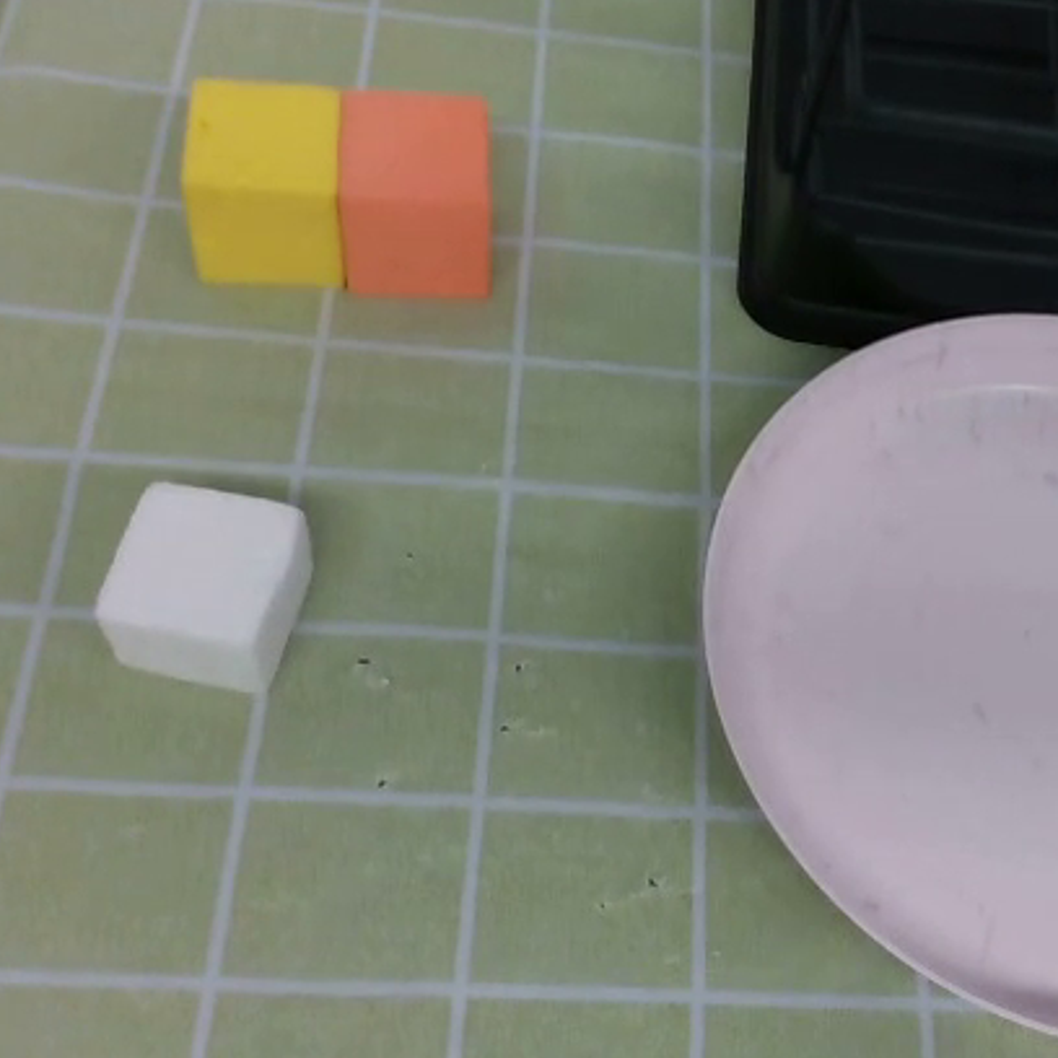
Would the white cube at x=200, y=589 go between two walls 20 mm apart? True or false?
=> False.
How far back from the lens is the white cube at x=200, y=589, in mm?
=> 333
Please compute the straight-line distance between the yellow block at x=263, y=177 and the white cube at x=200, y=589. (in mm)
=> 111
